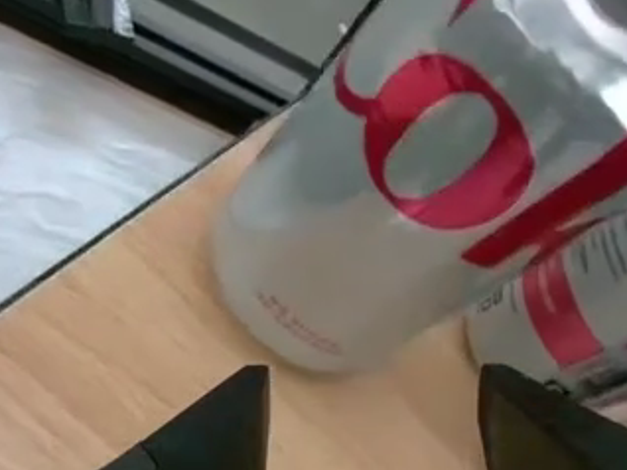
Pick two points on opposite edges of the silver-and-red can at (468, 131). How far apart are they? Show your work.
Actual size ≈ 5.7 cm
Endpoints: (382, 0), (545, 249)
Apparent size = √((545 - 382)² + (249 - 0)²) = 298 px
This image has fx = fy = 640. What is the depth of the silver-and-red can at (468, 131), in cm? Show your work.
Depth = focal length × actual size / apparent size = 640 × 5.7 / 298 = 12.2 cm
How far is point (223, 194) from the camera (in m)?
0.199
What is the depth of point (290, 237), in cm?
14.7
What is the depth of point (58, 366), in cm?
14.6
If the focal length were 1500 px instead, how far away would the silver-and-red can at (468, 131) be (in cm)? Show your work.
Depth = focal length × actual size / apparent size = 1500 × 5.7 / 298 = 28.7 cm
